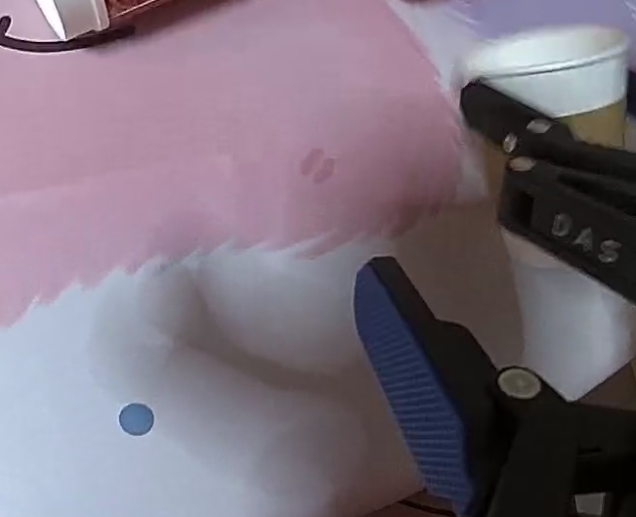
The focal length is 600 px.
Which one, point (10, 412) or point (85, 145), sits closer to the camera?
point (10, 412)

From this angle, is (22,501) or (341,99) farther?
(341,99)

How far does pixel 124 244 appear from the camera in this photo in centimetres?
23.1

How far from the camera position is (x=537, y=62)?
204 millimetres

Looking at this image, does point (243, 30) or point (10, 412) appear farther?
point (243, 30)

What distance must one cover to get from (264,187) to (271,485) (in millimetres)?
125

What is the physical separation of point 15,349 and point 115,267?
0.052 meters

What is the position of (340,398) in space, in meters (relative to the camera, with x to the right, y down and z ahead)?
(0.011, 0.059, 0.247)

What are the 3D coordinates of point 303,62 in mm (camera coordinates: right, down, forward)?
(-6, -91, 271)

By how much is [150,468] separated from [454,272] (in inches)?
6.04

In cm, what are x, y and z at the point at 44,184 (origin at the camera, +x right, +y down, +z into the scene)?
(-11.1, -2.8, 22.6)

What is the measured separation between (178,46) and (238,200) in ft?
0.253

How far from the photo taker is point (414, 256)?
0.880 ft

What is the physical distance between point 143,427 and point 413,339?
0.495 ft

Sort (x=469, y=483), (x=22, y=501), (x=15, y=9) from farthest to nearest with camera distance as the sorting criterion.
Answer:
(x=15, y=9), (x=22, y=501), (x=469, y=483)

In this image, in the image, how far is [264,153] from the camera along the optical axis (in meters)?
0.256

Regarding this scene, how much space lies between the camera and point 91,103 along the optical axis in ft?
0.778

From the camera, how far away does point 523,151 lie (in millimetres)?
189

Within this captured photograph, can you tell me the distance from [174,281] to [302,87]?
0.106m

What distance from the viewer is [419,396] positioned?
4.00 inches

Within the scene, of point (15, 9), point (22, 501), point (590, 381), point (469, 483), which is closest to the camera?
point (469, 483)

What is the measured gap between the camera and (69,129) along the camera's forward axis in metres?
0.233

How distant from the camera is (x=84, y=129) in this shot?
0.234 meters
